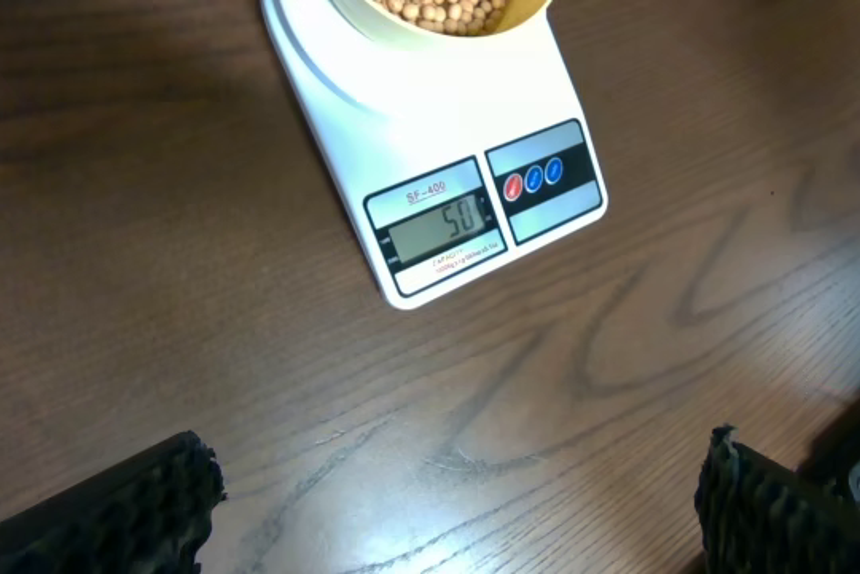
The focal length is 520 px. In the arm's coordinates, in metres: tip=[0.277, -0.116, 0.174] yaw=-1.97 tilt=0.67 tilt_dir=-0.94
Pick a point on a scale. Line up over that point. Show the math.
Scale: pixel (449, 128)
Going straight down, the gripper lands at: (325, 386)
Gap right in the image ≈ 0.055 m
Gap up in the image ≈ 0.134 m
Image right, in the arm's axes = (cos(yaw), sin(yaw)) = (cos(-1.97), sin(-1.97)) = (-0.389, -0.921)
Image up, in the arm's axes = (-sin(yaw), cos(yaw)) = (0.921, -0.389)
Move = gap right * image right + gap up * image up = 0.055 * (-0.389, -0.921) + 0.134 * (0.921, -0.389) = (0.102, -0.103) m
Goal = tip + move = (0.277, -0.116) + (0.102, -0.103) = (0.379, -0.219) m
Length of the move = sqrt(0.102^2 + (-0.103)^2) = 0.145 m
Already lined up (within 0.02 m)? 0.145 >= 0.02, so no
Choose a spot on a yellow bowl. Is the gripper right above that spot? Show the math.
Yellow bowl: pixel (383, 26)
Going straight down, the gripper lands at: (325, 386)
Gap right in the image ≈ 0.008 m
Gap up in the image ≈ 0.151 m
Image right, in the arm's axes = (cos(yaw), sin(yaw)) = (cos(-1.97), sin(-1.97)) = (-0.389, -0.921)
Image up, in the arm's axes = (-sin(yaw), cos(yaw)) = (0.921, -0.389)
Move = gap right * image right + gap up * image up = 0.008 * (-0.389, -0.921) + 0.151 * (0.921, -0.389) = (0.136, -0.066) m
Goal = tip + move = (0.277, -0.116) + (0.136, -0.066) = (0.413, -0.182) m
Length of the move = sqrt(0.136^2 + (-0.066)^2) = 0.151 m
Lined up (within 0.02 m)? 0.151 >= 0.02, so no
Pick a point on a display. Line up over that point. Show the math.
Display: pixel (449, 224)
Going straight down, the gripper lands at: (325, 386)
Gap right in the image ≈ 0.058 m
Gap up in the image ≈ 0.085 m
Image right, in the arm's axes = (cos(yaw), sin(yaw)) = (cos(-1.97), sin(-1.97)) = (-0.389, -0.921)
Image up, in the arm's axes = (-sin(yaw), cos(yaw)) = (0.921, -0.389)
Move = gap right * image right + gap up * image up = 0.058 * (-0.389, -0.921) + 0.085 * (0.921, -0.389) = (0.056, -0.086) m
Goal = tip + move = (0.277, -0.116) + (0.056, -0.086) = (0.333, -0.202) m
Length of the move = sqrt(0.056^2 + (-0.086)^2) = 0.103 m
Already lined up (within 0.02 m)? 0.103 >= 0.02, so no
